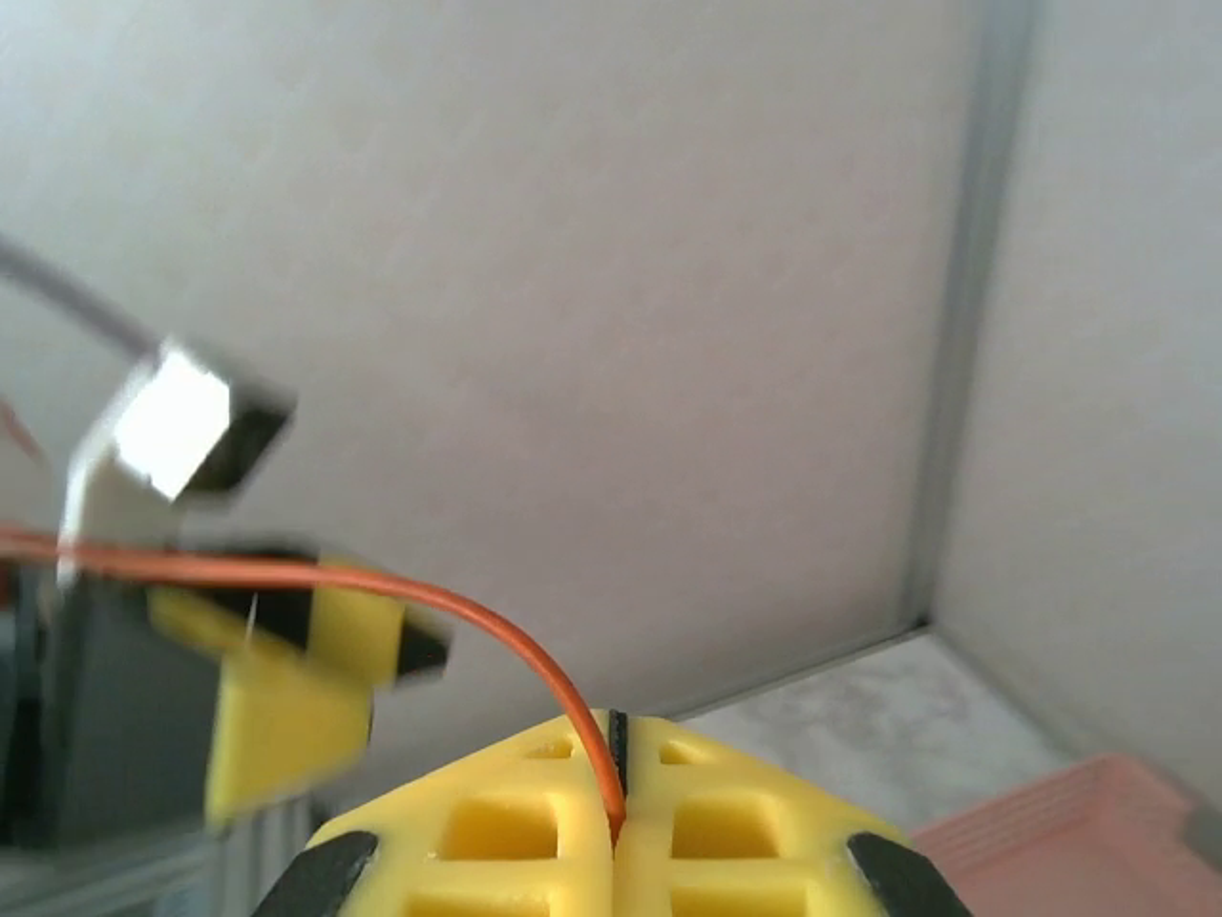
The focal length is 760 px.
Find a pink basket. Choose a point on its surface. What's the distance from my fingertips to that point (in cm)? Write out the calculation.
Where the fingertips would meet: pixel (614, 750), depth ~ 9.3 cm
Pink basket: pixel (1083, 841), depth ~ 64.4 cm
Ahead = object depth - fingertip depth = 64.4 - 9.3 = 55.1 cm
Right of the fingertips ~ 40.7 cm
Down from the fingertips ~ 29.0 cm
Distance = sqrt(ahead**2 + right**2 + down**2) = sqrt(55.1**2 + 40.7**2 + 29.0**2) = 74.4 cm
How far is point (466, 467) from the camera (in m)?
0.643
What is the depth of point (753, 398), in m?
0.722
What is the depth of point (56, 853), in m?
0.171
